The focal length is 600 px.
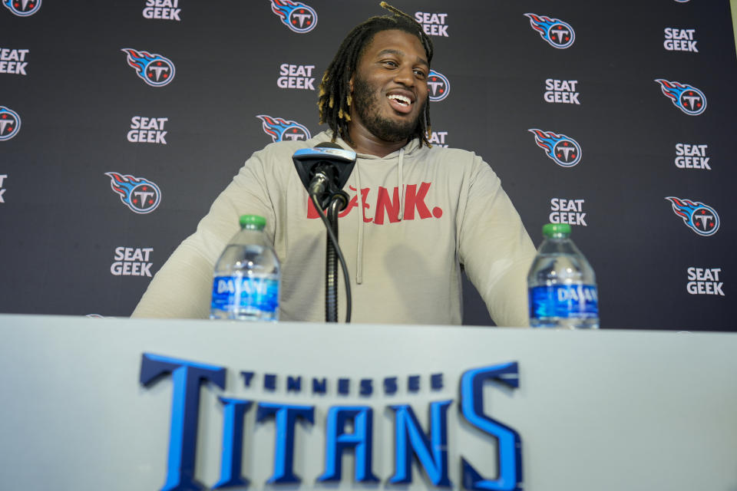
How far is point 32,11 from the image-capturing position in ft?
8.94

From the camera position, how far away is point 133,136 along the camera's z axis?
2.63 m

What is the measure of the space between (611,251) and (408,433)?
2379 millimetres

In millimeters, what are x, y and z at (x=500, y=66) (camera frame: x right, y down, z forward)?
(623, -849, 2861)

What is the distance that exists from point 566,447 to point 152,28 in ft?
9.01

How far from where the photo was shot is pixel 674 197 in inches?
109

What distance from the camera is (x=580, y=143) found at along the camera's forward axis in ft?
9.18

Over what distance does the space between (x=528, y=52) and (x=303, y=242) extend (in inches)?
78.9

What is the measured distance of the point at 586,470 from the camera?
1.85 ft

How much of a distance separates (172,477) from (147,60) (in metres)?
2.55

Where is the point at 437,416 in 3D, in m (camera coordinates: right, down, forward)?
(0.06, 0.16, 0.56)

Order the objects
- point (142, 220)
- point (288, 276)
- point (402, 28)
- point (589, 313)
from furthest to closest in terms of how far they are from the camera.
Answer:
1. point (142, 220)
2. point (402, 28)
3. point (288, 276)
4. point (589, 313)

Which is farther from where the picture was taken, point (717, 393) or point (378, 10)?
point (378, 10)

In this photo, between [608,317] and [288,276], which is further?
[608,317]

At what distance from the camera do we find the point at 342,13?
2.86m

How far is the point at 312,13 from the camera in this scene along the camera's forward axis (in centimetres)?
284

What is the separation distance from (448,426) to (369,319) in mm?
766

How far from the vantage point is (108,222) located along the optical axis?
253 cm

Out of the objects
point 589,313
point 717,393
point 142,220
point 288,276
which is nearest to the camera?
point 717,393

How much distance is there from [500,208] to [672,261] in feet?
5.77

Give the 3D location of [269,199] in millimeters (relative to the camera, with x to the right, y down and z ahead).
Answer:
(-224, -104, 1370)

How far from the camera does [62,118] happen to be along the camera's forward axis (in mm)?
2621

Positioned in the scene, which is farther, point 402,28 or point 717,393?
point 402,28
